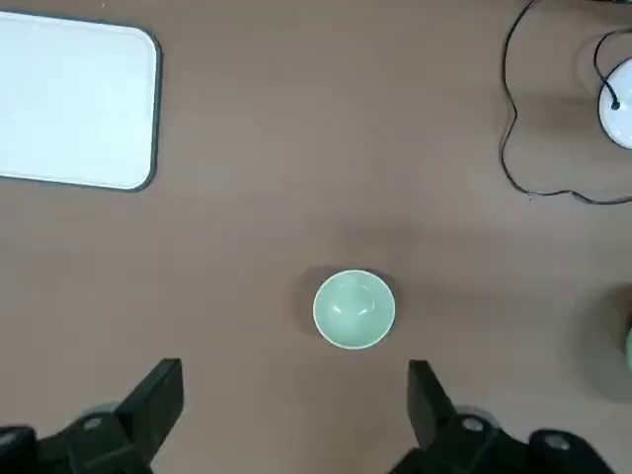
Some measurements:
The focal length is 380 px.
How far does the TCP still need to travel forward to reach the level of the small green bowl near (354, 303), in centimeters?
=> 43.4 cm from the fingertips.
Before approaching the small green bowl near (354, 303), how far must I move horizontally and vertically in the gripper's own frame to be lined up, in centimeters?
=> You'd move 5.7 cm right and 10.0 cm down.
